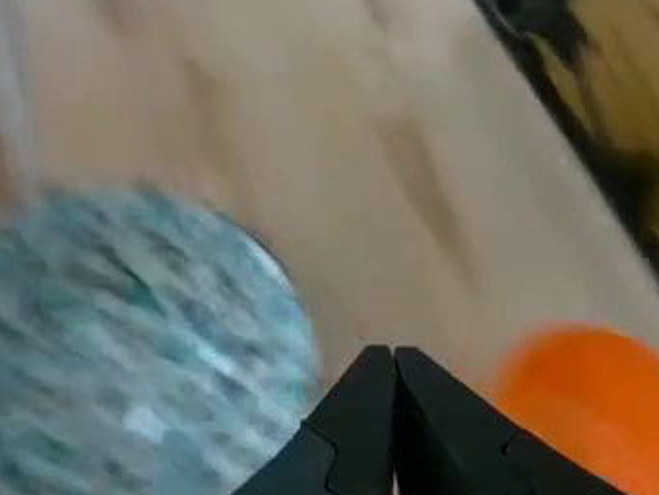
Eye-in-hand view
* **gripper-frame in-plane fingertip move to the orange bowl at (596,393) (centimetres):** right by 10.5 / down by 9.6
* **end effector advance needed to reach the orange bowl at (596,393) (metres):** 0.156
